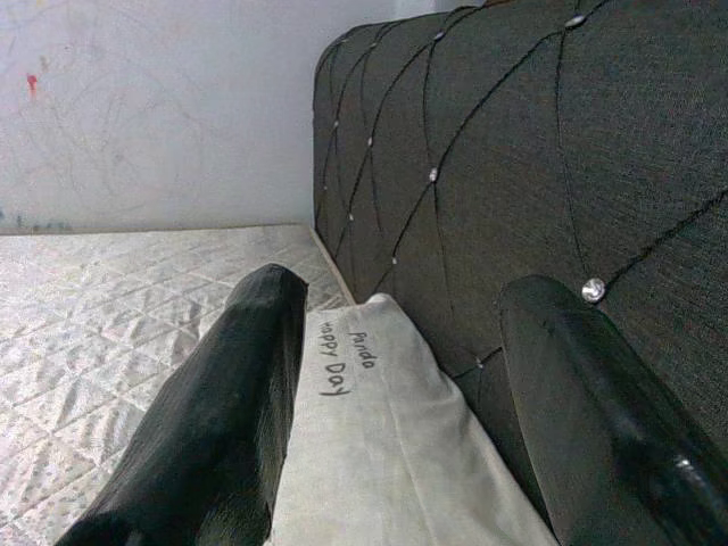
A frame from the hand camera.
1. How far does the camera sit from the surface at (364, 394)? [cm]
48.6cm
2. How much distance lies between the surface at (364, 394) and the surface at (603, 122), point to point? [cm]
33.1cm
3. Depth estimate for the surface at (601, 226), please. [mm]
339mm
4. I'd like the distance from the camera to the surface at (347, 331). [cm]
60.6cm
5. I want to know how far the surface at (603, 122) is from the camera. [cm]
33.6cm
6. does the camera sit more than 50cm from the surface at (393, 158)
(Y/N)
Y
